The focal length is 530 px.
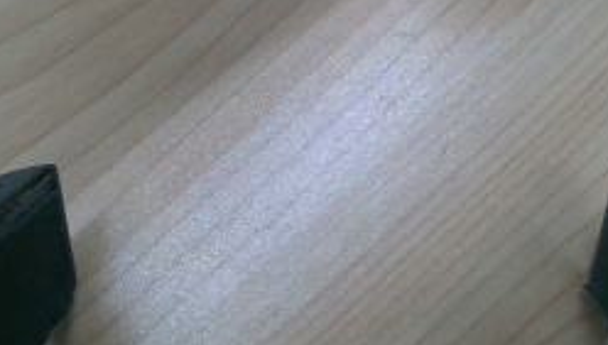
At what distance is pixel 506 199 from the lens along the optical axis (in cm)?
10.5

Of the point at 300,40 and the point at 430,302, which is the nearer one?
the point at 430,302

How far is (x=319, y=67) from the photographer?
117mm

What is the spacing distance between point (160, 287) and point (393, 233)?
44mm

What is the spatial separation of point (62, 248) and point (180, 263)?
0.073ft

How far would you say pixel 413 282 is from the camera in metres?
0.098

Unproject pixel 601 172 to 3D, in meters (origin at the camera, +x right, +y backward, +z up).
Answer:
(0.061, -0.108, 0.000)

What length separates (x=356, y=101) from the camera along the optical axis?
0.372 ft

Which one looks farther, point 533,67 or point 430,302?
point 533,67

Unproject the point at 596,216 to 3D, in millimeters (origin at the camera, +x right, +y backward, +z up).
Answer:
(58, -104, -9)

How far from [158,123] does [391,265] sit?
5.5 cm

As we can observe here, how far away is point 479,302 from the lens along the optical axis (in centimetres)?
9.6

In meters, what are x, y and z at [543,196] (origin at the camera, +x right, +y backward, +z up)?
(0.047, -0.106, -0.005)

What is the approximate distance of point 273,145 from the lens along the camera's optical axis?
108 millimetres

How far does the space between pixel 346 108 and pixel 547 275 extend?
5.1 cm

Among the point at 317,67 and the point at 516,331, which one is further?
the point at 317,67

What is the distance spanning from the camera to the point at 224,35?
12.0cm

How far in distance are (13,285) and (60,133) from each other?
0.151 feet

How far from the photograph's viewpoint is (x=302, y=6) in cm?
12.4

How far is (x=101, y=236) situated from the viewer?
99 millimetres

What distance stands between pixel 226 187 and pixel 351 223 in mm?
25
